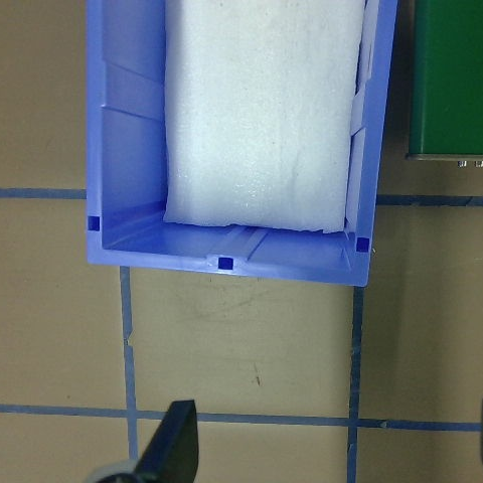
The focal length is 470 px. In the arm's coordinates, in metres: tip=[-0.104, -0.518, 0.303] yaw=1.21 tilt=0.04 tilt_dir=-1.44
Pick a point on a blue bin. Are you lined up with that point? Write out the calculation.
Blue bin: at (128, 233)
Where the gripper would land: (325, 259)
Offset right in the picture ≈ -0.154 m
Offset up in the picture ≈ 0.041 m
Picture right, in the arm's axes = (cos(yaw), sin(yaw)) = (cos(1.21), sin(1.21)) = (0.353, 0.936)
Picture up, in the arm's axes = (-sin(yaw), cos(yaw)) = (-0.936, 0.353)
Move = offset right × picture right + offset up × picture up = -0.154 × (0.353, 0.936) + 0.041 × (-0.936, 0.353) = (-0.093, -0.130) m
New position = tip + move = (-0.104, -0.518) + (-0.093, -0.130) = (-0.197, -0.648) m
Distance to move = √((-0.093)² + (-0.130)²) = 0.160 m
Lined up (within 0.02 m)? 0.160 ≥ 0.02, so no
